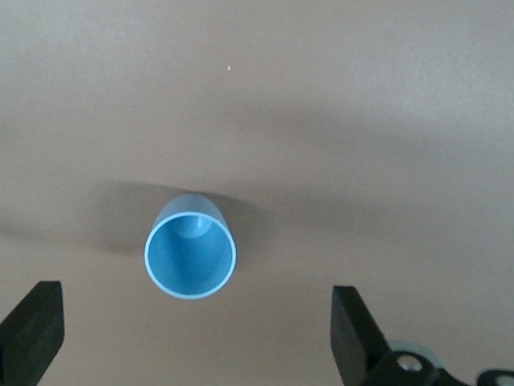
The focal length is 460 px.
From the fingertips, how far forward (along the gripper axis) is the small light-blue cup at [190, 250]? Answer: 309 millimetres
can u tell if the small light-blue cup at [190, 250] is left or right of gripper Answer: Left
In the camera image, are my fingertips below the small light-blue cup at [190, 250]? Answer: Yes
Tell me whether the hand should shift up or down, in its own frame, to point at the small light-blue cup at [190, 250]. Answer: Down
